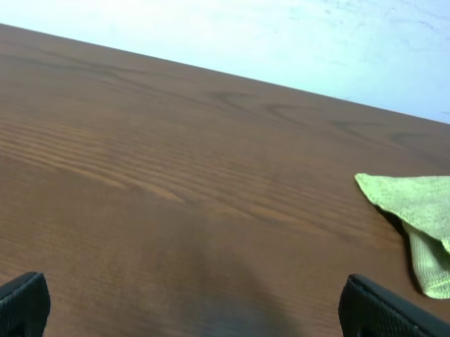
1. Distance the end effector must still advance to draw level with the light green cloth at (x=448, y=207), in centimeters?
25.8
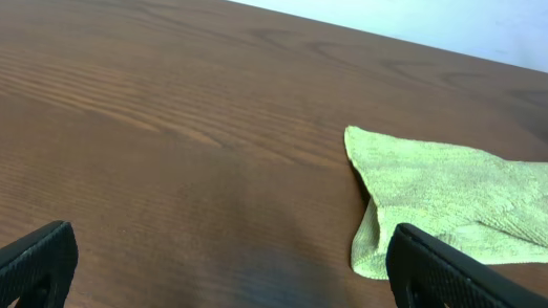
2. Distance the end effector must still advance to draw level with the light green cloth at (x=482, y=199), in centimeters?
18.7
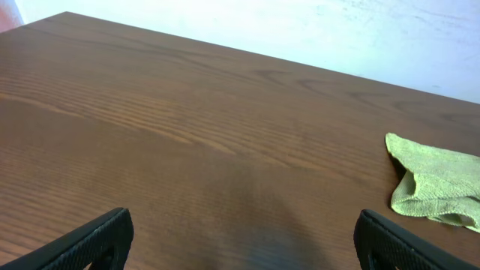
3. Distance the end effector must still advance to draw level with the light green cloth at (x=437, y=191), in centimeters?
18.4
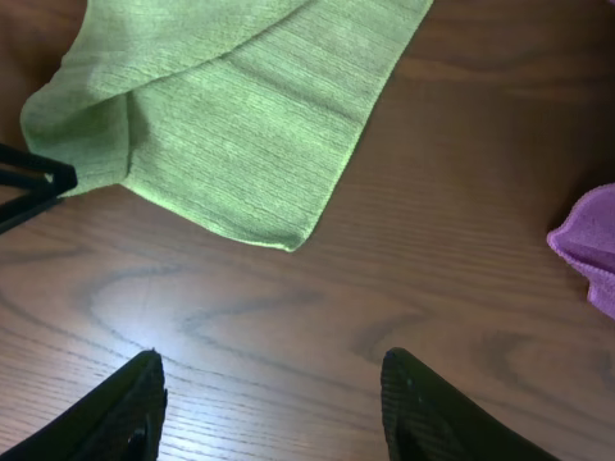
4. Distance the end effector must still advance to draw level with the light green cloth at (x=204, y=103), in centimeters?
28.0
